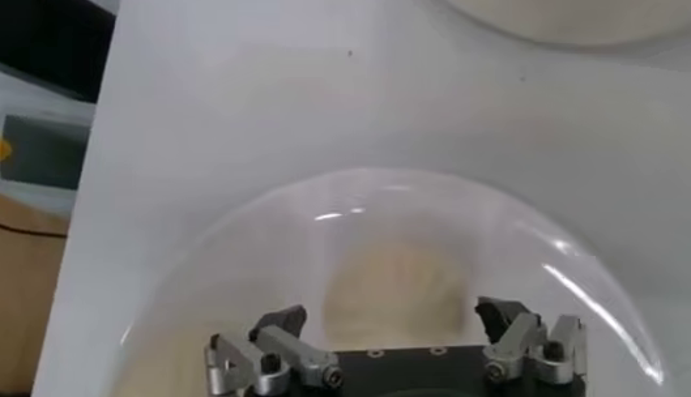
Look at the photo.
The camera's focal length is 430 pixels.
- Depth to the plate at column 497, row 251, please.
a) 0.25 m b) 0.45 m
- a
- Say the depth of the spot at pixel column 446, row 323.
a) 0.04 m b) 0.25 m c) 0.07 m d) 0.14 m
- b
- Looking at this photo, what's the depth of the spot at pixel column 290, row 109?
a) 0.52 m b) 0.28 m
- b
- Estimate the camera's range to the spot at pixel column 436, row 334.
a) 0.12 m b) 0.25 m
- b
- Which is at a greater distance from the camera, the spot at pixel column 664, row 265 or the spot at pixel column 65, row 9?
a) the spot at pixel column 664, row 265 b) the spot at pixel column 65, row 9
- b
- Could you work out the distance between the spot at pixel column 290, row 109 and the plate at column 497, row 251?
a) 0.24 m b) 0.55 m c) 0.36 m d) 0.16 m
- d
